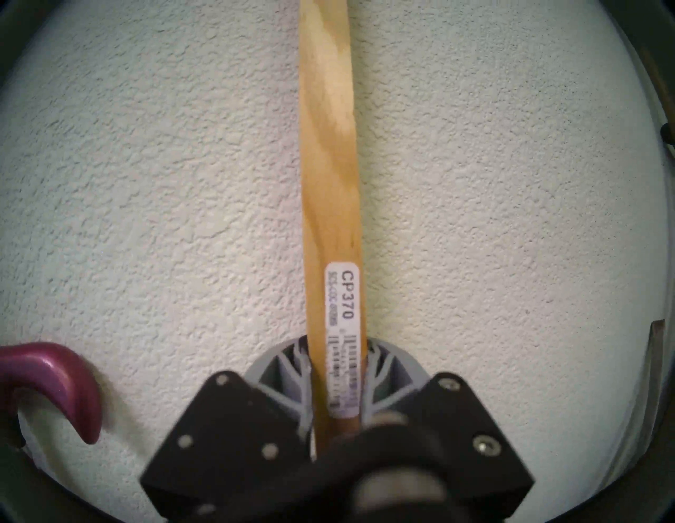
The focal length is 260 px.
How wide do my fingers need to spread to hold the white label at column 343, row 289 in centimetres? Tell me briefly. About 1.1 cm across.
